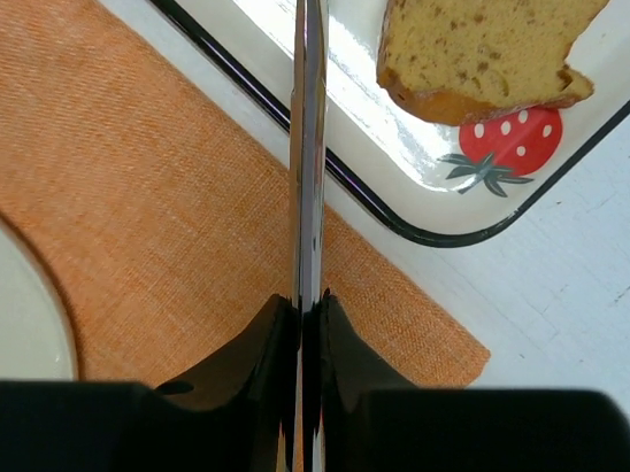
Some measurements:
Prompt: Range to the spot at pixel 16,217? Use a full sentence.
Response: Relative to the camera, the spot at pixel 16,217 sits at a depth of 8.6 in.

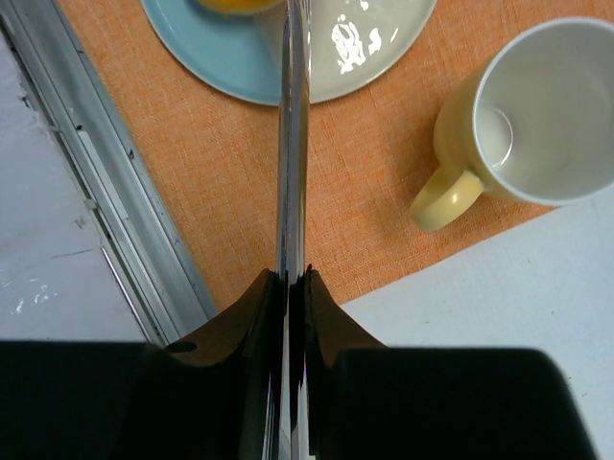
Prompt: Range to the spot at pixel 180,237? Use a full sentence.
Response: Relative to the camera, the spot at pixel 180,237 sits at a depth of 10.8 in.

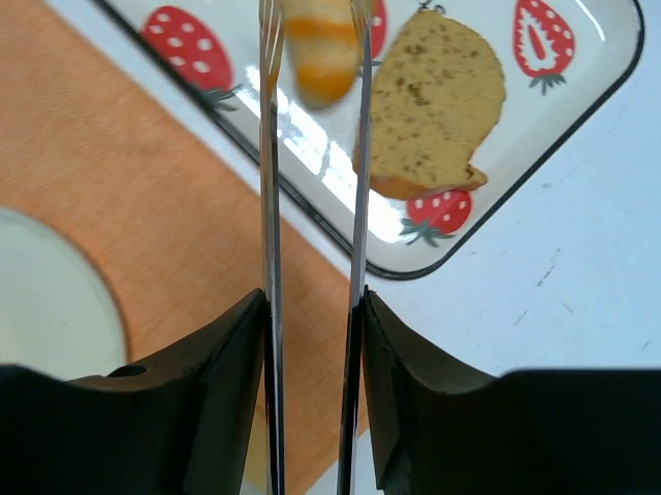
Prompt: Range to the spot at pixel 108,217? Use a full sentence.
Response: Relative to the camera, the spot at pixel 108,217 sits at a depth of 10.4 in.

